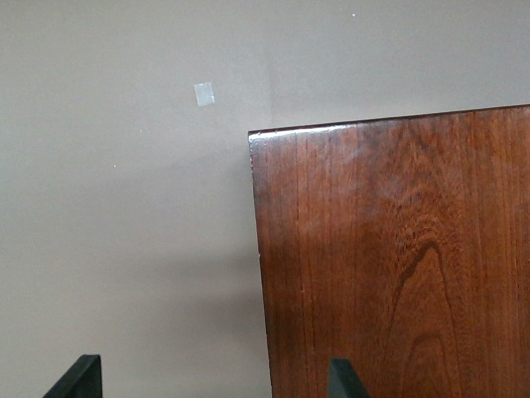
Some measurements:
Give the straight-line distance between the box located at (406, 277) and the tool tip. Answer in cm. 25.1 centimetres
